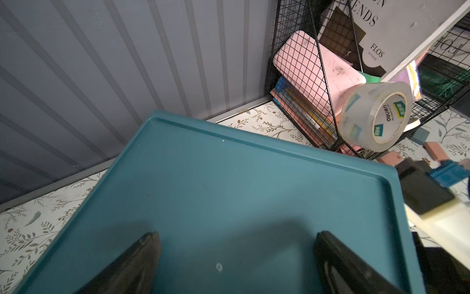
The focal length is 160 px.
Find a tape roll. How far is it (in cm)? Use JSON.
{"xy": [376, 112], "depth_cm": 25.4}
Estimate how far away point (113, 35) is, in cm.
25.9
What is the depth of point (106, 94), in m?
0.31
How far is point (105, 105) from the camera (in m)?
0.33
